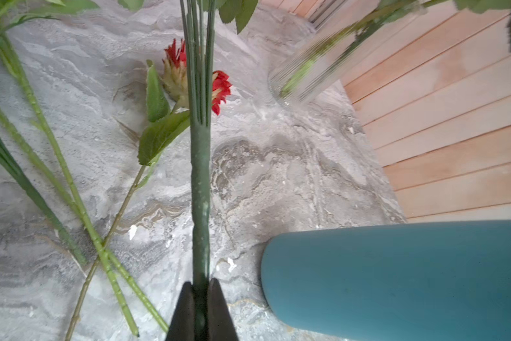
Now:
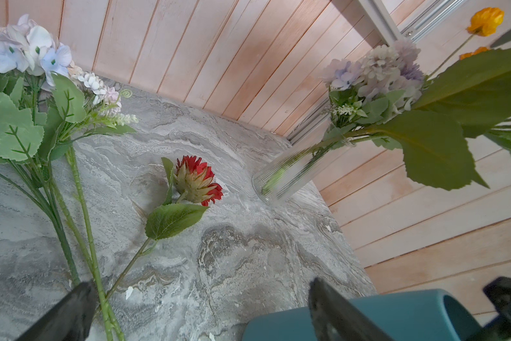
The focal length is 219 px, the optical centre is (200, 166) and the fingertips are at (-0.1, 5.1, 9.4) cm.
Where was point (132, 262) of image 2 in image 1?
[128, 197]
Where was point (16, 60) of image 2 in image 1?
out of view
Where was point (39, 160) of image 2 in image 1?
out of view
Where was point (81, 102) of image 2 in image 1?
out of view
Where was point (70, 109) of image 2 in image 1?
out of view
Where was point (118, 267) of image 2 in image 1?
[114, 206]
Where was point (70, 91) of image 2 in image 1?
out of view
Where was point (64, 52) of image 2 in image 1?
out of view
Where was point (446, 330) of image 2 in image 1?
out of view
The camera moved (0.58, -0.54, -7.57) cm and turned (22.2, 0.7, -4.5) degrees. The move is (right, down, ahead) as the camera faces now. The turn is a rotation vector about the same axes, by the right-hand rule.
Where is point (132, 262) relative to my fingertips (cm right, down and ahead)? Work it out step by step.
Match in image 1: (128, 197)
Lens distortion: small, but non-square pixels can throw off triangulation
Estimated depth: about 24.6 cm
Right of the camera: about -7.6 cm
Down from the camera: about 10.0 cm
From the fingertips = (right, down, depth) - fingertips = (-7.6, 10.0, 24.6) - (-0.1, 5.1, 9.4) = (-7.5, 4.9, 15.2) cm
Would closing now pinch that exact spot? no
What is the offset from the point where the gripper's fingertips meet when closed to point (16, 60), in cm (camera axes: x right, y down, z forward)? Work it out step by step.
Match in image 1: out of view, so can't triangulate
Estimated depth: about 20.5 cm
Right of the camera: about -17.3 cm
Down from the camera: about -9.4 cm
From the fingertips = (right, down, depth) - fingertips = (-17.3, -9.4, 20.5) - (-0.1, 5.1, 9.4) = (-17.2, -14.5, 11.1) cm
Would closing now pinch that exact spot? no
